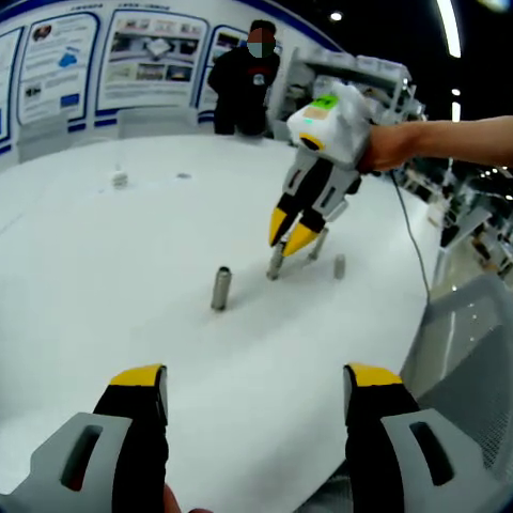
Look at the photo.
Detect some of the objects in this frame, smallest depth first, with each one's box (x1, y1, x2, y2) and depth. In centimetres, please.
metal cylinder: [211, 266, 232, 311]; 23.4 cm
metal cylinder: [267, 242, 285, 281]; 29.1 cm
metal cylinder: [333, 254, 346, 280]; 35.5 cm
small white object: [111, 172, 128, 189]; 39.8 cm
gray mesh chair: [118, 107, 199, 139]; 82.9 cm

